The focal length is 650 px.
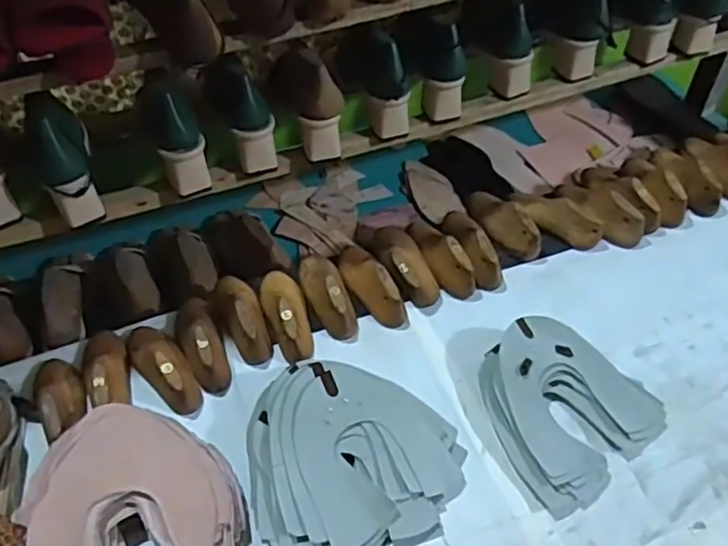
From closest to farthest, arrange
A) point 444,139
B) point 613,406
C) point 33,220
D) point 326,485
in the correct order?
point 326,485
point 613,406
point 33,220
point 444,139

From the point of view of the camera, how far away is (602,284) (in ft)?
2.88

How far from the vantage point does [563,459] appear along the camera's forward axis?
0.68 metres

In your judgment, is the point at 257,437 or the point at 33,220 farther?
the point at 33,220

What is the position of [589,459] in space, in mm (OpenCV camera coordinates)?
(236, 195, 689)

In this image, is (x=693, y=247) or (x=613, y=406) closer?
(x=613, y=406)

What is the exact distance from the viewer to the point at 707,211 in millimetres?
922

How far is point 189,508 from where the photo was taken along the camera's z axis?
2.018 ft

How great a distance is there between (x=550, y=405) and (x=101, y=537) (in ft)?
1.56

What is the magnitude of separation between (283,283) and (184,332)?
0.446ft

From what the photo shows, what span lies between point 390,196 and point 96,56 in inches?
24.72

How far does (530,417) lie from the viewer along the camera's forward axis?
2.297ft

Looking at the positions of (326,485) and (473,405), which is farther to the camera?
(473,405)

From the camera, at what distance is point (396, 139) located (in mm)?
914

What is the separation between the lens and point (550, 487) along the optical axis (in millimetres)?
665

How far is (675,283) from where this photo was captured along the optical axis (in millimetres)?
864

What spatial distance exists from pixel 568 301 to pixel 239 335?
425 millimetres

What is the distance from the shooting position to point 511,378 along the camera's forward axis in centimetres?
71.6

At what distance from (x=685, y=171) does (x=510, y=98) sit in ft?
0.87

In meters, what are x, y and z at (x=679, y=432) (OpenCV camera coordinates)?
(0.344, 0.174, 0.719)

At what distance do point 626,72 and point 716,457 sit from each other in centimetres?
59.5

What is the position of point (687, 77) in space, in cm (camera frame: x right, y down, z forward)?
(64.4, -39.0, 131.0)

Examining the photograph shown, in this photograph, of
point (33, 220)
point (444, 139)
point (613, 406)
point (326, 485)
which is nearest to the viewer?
point (326, 485)
